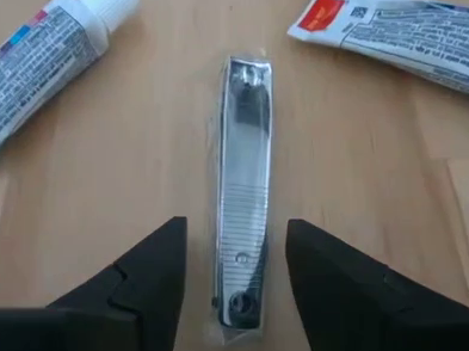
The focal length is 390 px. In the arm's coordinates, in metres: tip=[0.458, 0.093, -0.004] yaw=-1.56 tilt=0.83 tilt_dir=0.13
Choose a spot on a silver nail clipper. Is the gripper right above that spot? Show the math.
Silver nail clipper: at (242, 176)
Where the gripper would land: (245, 231)
Gap right in the image ≈ 0.000 m
Gap up in the image ≈ 0.016 m
Image right, in the arm's axes = (cos(yaw), sin(yaw)) = (cos(-1.56), sin(-1.56)) = (0.011, -1.000)
Image up, in the arm's axes = (-sin(yaw), cos(yaw)) = (1.000, 0.011)
Move = gap right × image right + gap up × image up = 0.000 × (0.011, -1.000) + 0.016 × (1.000, 0.011) = (0.016, 0.000) m
New position = tip + move = (0.458, 0.093) + (0.016, 0.000) = (0.474, 0.093) m
Length of the move = √(0.016² + 0.000²) = 0.016 m
Lined up (within 0.02 m)? 0.016 < 0.02, so yes
